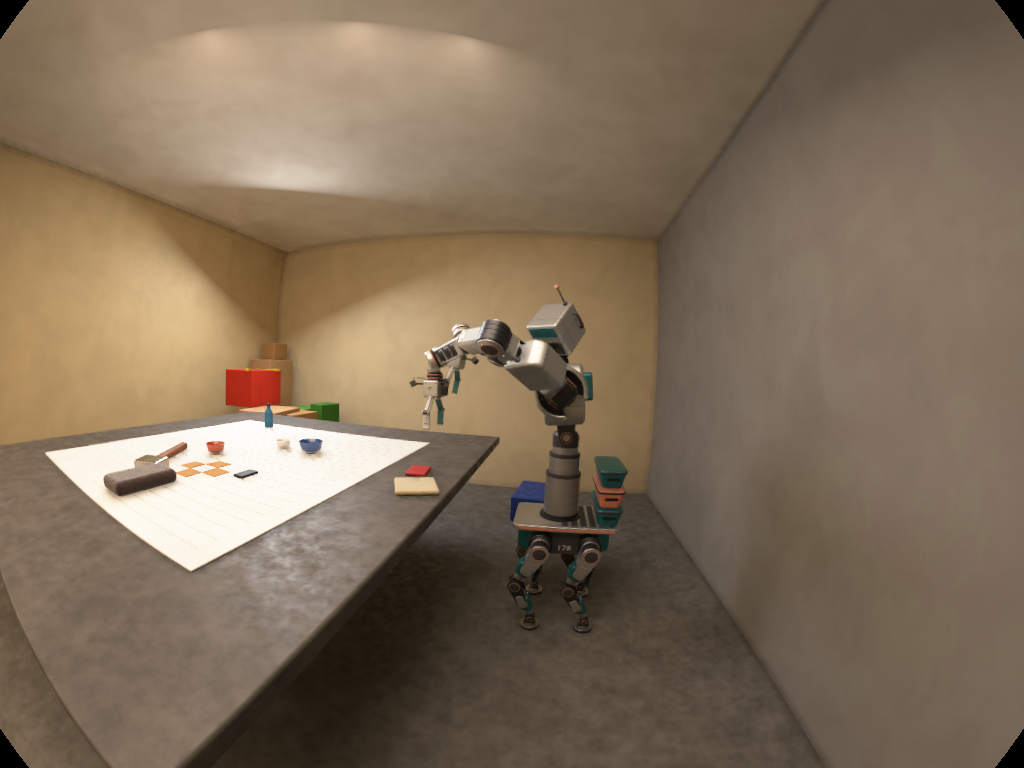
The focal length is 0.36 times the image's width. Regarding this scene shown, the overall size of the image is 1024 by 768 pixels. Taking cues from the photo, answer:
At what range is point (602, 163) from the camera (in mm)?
2213

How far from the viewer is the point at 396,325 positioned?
394.2 cm

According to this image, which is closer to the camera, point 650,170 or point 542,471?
point 650,170

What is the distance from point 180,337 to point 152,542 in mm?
3272

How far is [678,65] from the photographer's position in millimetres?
1156

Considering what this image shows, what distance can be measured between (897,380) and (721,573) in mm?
1503

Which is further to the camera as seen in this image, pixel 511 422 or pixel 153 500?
pixel 511 422

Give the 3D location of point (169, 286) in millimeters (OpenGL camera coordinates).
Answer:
(-3260, 928, -2388)

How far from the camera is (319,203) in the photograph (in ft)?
9.267

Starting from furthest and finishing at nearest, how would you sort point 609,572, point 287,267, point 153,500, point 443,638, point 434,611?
point 287,267, point 609,572, point 434,611, point 443,638, point 153,500

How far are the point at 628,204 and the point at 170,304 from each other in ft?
14.244

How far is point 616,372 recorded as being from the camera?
367.6cm

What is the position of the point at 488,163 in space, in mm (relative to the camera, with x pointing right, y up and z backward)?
(-167, 1567, -2323)

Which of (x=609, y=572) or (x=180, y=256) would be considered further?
(x=180, y=256)

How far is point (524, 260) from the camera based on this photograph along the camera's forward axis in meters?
3.754

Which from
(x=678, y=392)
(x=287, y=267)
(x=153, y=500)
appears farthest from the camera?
(x=287, y=267)

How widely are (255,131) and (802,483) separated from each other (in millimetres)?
3471

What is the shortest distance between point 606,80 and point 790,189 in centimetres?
102.0

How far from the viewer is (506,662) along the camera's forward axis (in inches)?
50.06

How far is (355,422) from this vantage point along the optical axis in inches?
159.02

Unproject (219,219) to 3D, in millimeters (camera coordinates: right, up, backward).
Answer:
(-3050, 1715, -2766)

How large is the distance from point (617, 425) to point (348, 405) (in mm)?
3009

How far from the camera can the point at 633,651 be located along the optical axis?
4.309ft
